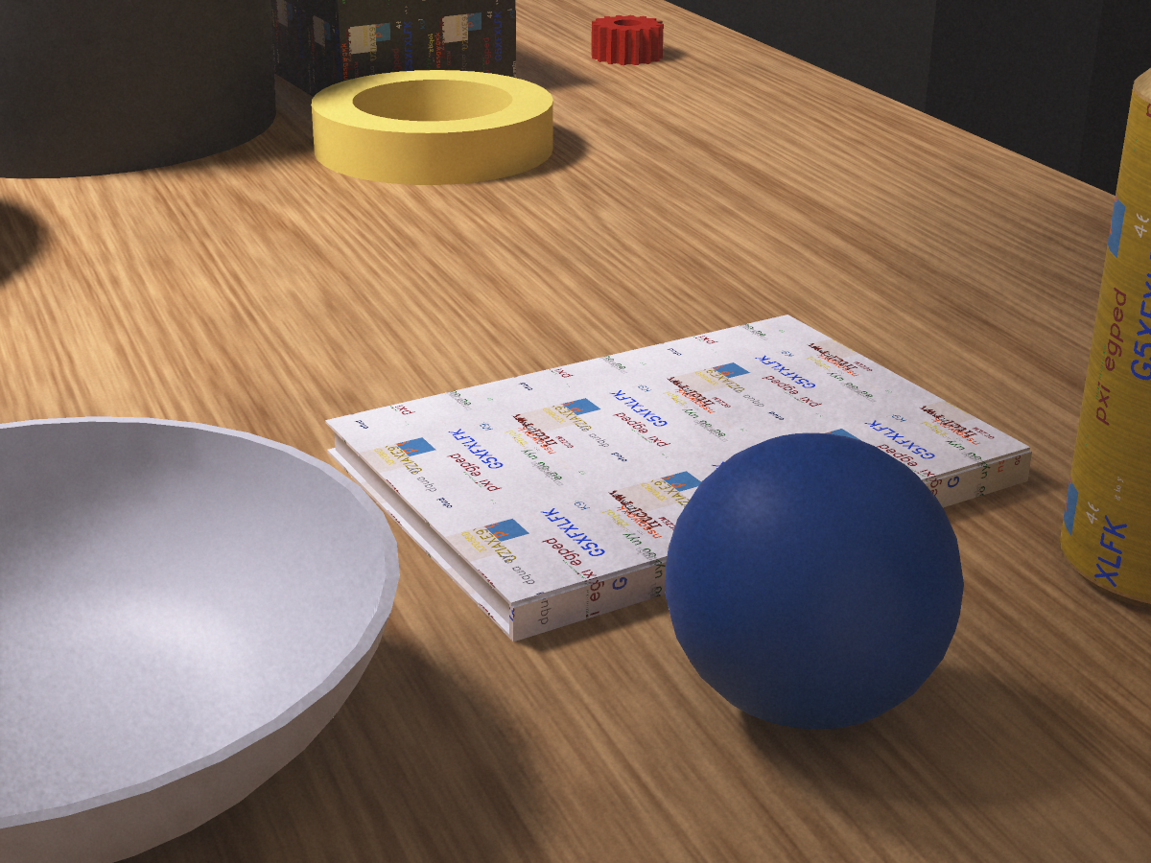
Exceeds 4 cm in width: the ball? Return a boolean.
True
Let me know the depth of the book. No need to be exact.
48 cm.
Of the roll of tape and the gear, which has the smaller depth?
The roll of tape.
